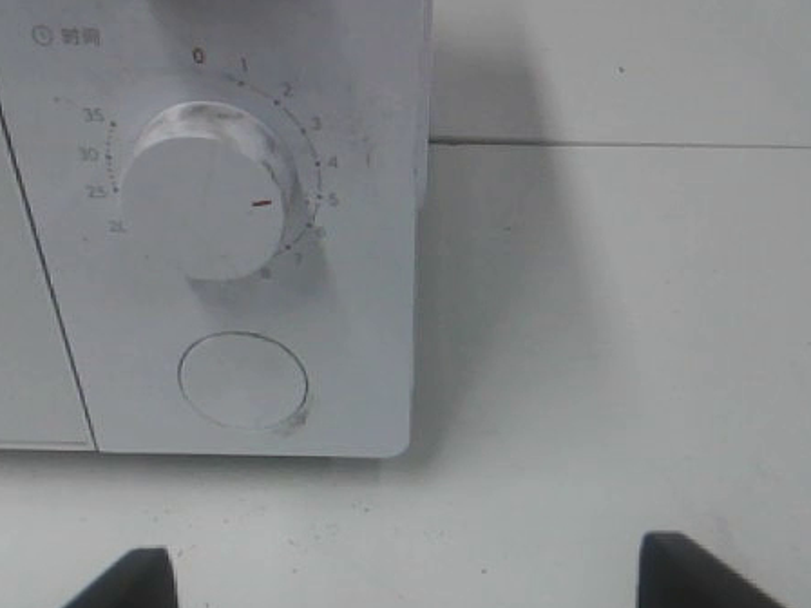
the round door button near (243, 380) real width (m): 0.04
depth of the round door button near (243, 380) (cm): 25
